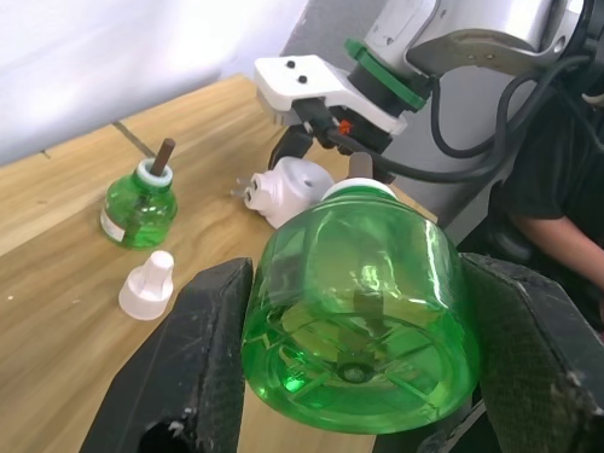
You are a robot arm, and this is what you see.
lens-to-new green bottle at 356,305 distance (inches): 3
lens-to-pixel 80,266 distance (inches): 12
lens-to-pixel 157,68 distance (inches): 17
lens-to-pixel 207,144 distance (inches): 18
